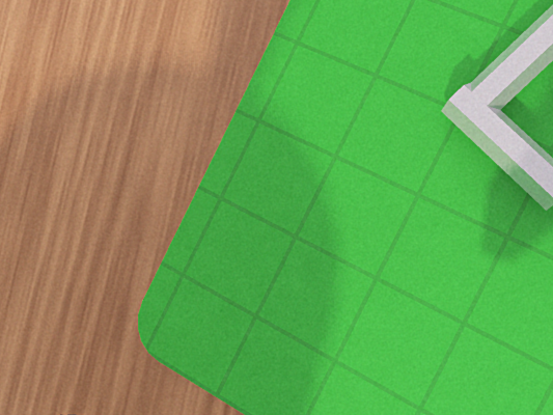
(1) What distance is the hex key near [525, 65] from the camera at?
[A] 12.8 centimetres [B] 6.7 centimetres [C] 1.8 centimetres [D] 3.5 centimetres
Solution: A
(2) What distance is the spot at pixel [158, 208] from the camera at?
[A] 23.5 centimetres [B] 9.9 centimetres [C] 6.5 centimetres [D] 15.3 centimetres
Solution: D
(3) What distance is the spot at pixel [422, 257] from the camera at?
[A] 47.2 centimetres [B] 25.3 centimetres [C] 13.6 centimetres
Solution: C
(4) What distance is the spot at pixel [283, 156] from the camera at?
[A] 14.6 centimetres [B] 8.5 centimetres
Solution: A
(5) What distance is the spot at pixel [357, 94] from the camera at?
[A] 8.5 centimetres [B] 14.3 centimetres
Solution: B
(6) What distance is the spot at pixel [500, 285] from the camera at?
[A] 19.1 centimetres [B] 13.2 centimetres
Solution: B
